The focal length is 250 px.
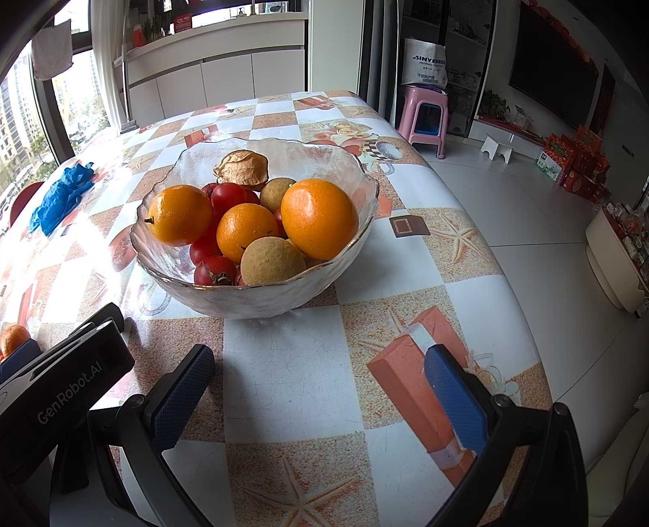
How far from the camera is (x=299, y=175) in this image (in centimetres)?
15.1

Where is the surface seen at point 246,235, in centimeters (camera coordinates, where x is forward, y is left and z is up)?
(11.3, 3.4, 2.0)

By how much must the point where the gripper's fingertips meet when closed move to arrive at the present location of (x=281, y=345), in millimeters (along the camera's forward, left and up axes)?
(-12, 19, 3)

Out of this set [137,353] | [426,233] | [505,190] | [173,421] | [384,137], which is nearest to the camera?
[173,421]

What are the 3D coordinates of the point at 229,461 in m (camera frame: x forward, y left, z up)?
(0.082, 0.039, -0.081)

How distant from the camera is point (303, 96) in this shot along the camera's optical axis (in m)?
0.37

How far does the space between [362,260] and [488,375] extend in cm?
9.9

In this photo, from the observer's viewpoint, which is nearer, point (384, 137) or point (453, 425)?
point (453, 425)

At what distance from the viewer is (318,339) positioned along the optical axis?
11.9cm

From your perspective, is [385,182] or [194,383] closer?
[194,383]

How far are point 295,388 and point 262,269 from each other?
5.6 centimetres

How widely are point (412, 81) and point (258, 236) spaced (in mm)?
1523

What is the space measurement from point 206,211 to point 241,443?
0.369 ft

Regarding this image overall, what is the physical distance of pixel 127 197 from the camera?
19.7 cm

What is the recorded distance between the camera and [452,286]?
132mm

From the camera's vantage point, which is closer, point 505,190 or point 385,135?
point 385,135

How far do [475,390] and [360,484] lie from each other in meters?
0.06

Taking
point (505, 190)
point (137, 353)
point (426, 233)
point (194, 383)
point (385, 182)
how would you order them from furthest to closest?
1. point (505, 190)
2. point (385, 182)
3. point (426, 233)
4. point (137, 353)
5. point (194, 383)

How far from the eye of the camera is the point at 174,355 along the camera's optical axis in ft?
0.36

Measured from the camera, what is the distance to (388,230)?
0.16 meters

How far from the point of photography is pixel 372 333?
0.12m

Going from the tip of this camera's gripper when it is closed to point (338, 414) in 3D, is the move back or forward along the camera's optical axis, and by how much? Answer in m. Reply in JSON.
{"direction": "back", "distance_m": 0.032}

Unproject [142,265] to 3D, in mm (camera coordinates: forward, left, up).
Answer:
(81, 69, 5)

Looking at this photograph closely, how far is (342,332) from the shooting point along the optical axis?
0.398 ft

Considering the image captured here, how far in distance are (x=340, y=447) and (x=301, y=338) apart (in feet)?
0.18

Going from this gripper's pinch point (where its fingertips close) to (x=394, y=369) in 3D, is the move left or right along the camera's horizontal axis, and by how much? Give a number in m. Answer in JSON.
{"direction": "right", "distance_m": 0.035}

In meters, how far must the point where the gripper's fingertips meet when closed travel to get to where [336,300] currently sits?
0.03
